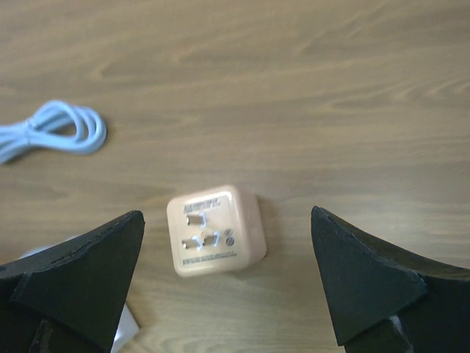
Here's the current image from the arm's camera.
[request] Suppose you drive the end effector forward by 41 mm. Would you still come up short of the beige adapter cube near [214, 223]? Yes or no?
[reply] No.
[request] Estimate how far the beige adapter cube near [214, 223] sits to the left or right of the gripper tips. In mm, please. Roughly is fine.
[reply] Left 9 mm.
